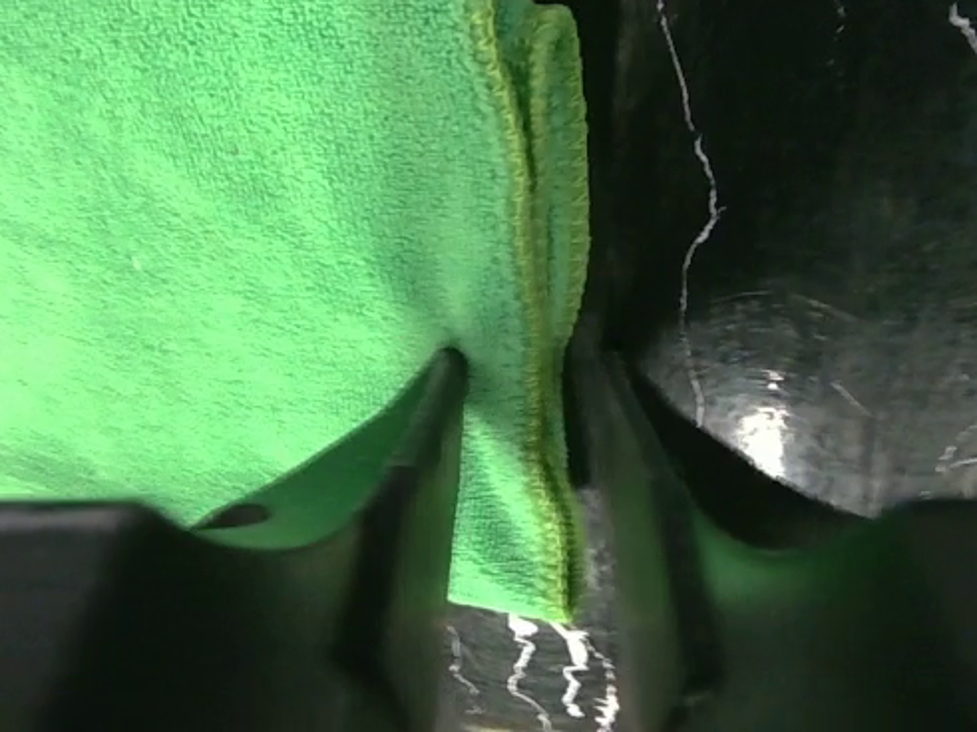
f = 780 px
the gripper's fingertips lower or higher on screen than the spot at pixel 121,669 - higher
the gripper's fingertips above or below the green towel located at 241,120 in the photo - below
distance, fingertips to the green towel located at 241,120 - 68 millimeters
